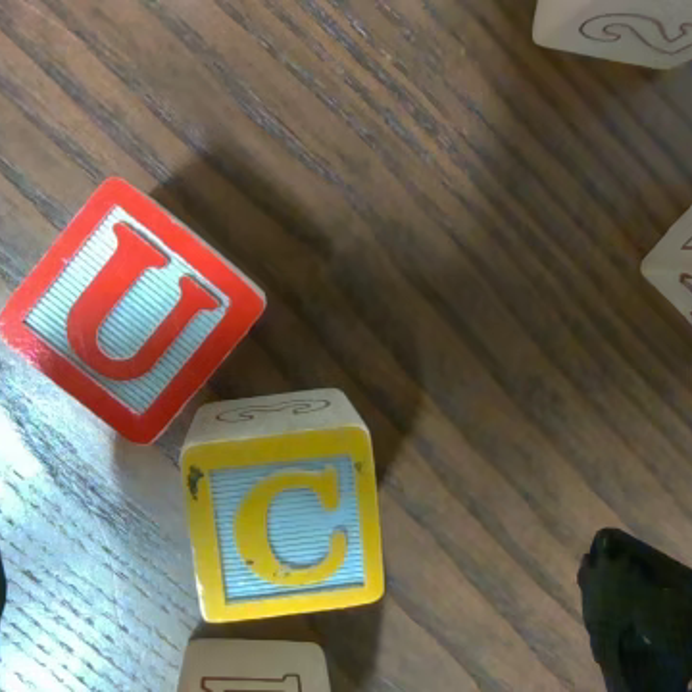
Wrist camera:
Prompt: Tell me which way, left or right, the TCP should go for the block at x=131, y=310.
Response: left

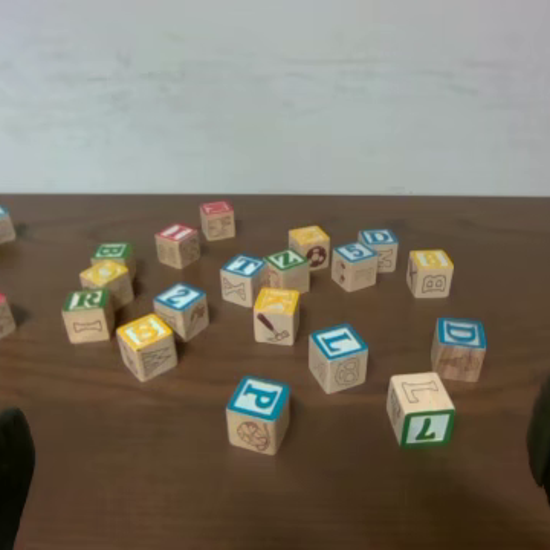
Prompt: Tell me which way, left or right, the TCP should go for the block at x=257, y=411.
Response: left

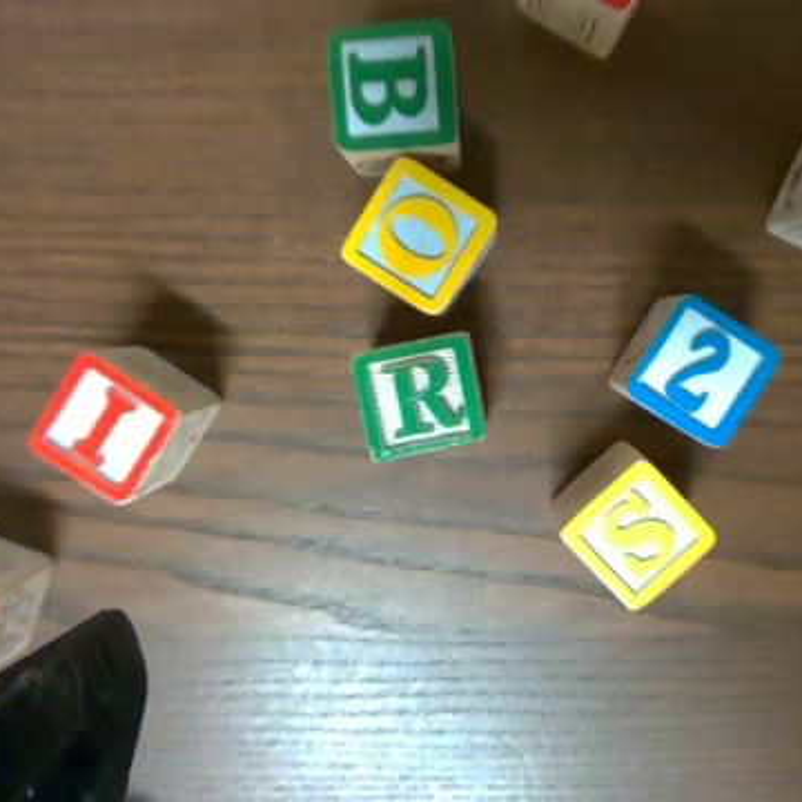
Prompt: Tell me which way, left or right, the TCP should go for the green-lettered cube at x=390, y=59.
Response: left

